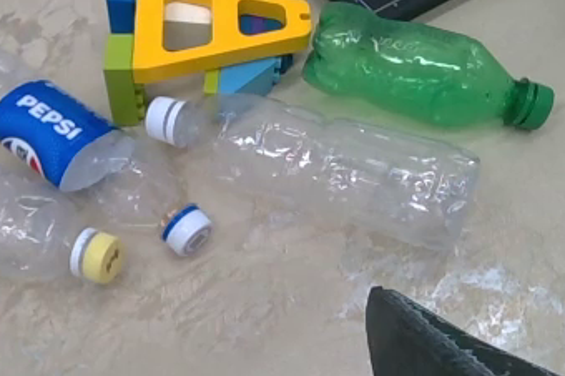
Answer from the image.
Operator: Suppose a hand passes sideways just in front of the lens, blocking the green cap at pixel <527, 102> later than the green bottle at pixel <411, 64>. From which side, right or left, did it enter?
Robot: Left
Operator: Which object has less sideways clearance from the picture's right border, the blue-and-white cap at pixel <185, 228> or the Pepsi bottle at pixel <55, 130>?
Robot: The blue-and-white cap
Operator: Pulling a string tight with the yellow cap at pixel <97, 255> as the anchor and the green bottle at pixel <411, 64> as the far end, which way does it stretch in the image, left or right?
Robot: Right
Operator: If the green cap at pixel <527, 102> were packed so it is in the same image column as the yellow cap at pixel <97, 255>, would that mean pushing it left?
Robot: Yes
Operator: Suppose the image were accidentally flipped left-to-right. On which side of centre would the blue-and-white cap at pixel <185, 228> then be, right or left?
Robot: Right
